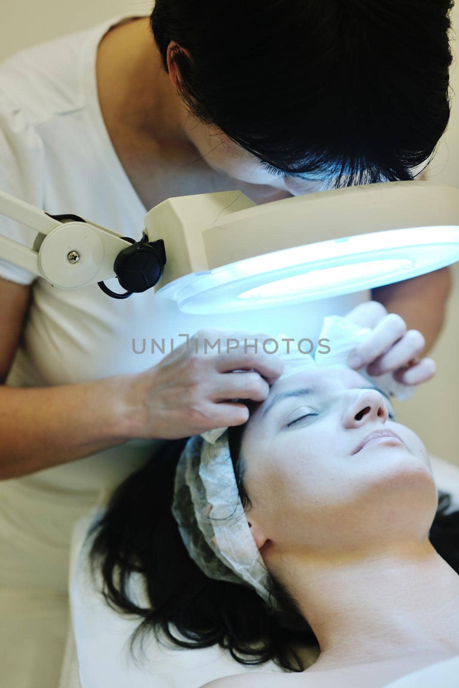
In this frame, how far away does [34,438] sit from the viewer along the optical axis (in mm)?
1022

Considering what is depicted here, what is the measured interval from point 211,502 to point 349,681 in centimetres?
36

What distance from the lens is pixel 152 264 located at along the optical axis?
604 millimetres

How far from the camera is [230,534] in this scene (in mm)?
1038

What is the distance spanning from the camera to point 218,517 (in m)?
1.06

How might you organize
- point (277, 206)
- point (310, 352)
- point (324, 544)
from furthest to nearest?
point (310, 352)
point (324, 544)
point (277, 206)

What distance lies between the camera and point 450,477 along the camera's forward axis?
1.41 meters

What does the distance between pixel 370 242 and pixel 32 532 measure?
45.3 inches

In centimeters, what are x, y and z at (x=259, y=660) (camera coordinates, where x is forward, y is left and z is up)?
(106, -5, -57)

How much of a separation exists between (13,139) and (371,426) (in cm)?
74

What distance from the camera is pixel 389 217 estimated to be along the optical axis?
0.53 m

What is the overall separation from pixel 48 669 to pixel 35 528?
31 cm

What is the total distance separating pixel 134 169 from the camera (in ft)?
3.37

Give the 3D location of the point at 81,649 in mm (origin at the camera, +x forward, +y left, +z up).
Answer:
(1045, 261, -538)

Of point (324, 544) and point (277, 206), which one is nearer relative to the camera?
point (277, 206)

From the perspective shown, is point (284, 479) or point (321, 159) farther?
point (284, 479)

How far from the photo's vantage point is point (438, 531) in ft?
4.22

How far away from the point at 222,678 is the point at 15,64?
103cm

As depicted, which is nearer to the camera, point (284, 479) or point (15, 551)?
point (284, 479)

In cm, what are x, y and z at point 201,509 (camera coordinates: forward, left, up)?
(110, 5, -31)

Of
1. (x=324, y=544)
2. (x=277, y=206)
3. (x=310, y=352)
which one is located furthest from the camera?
(x=310, y=352)

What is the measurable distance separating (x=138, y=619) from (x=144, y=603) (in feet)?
0.15

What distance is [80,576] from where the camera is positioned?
120cm
